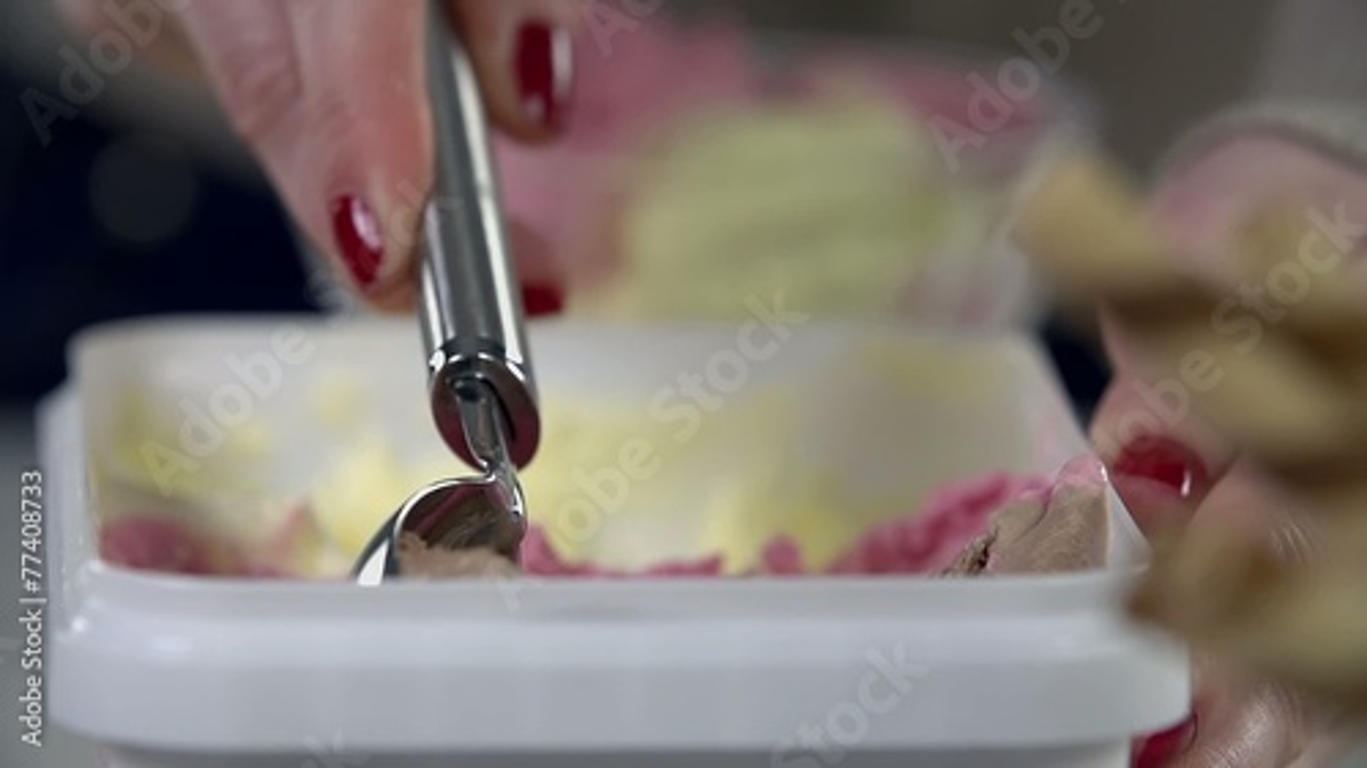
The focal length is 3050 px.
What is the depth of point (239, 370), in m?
0.597
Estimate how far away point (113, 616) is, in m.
0.455
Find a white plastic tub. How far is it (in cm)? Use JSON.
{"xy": [591, 629], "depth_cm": 44.5}
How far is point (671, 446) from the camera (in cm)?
60.0
